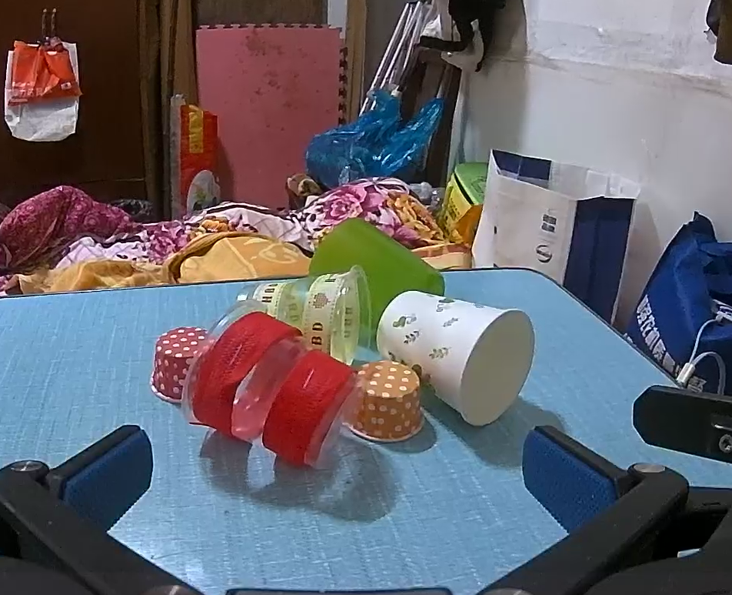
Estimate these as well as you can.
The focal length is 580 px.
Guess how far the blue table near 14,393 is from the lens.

approx. 30.3 cm

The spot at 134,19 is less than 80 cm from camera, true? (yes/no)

no

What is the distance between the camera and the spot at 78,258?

approx. 109.0 cm

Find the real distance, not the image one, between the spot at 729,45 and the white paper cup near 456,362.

approx. 44.2 cm

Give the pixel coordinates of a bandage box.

no bandage box in view

